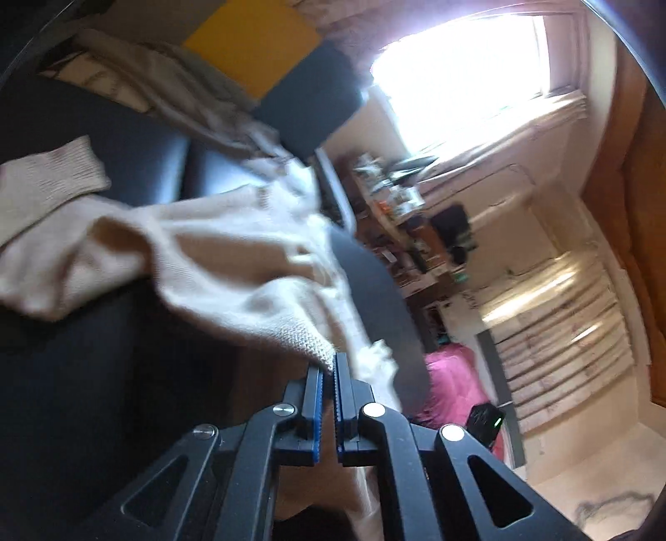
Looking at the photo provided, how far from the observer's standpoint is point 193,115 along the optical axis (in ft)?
1.561

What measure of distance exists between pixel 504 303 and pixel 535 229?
1012 millimetres

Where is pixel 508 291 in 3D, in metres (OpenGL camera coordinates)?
(2.092, -0.023, -2.435)

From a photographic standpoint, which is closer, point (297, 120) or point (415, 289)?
point (297, 120)

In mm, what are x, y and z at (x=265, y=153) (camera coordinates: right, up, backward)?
(-193, 424, -704)

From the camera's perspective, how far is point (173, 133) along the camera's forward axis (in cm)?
30.7

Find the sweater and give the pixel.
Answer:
(208,258)

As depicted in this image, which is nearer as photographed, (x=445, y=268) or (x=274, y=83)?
(x=274, y=83)

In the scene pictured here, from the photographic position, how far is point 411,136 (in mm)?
1396

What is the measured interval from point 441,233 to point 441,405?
1.839m

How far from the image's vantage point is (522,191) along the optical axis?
2.096 metres

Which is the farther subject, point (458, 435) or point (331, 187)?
point (331, 187)

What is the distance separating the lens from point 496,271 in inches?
99.96

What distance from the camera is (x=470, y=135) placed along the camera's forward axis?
1.322 meters

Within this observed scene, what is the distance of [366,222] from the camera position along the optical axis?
1.325 m

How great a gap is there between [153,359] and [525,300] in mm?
3168

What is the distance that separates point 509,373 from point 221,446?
308.5 centimetres

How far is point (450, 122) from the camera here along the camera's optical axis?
4.396 ft
